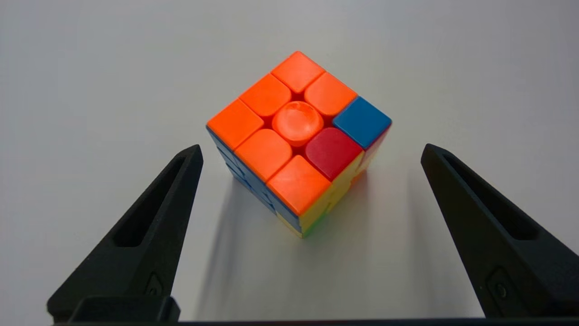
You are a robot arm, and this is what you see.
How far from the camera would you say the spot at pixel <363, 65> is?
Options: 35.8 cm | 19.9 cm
19.9 cm
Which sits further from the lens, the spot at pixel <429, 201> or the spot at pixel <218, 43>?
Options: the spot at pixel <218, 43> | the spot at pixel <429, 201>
the spot at pixel <218, 43>
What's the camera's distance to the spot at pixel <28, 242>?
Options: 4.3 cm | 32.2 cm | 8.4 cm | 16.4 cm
16.4 cm
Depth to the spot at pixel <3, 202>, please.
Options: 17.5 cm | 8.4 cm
17.5 cm
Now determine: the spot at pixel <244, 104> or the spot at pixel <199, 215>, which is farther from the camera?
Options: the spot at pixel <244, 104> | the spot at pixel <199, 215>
the spot at pixel <199, 215>
